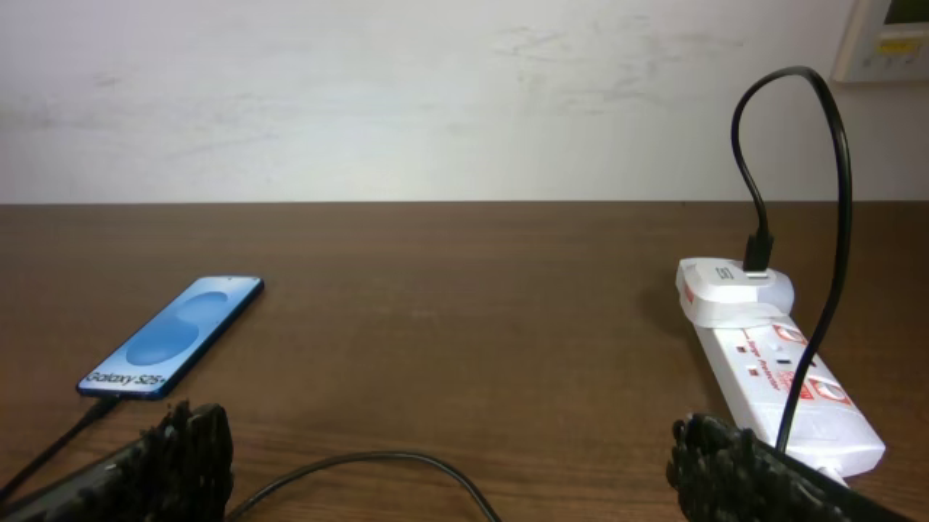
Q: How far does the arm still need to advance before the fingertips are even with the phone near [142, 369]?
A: Estimated 9 inches.
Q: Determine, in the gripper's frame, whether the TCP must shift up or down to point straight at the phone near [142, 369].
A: Move down.
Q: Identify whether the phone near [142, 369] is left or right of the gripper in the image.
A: It's left for the phone near [142, 369].
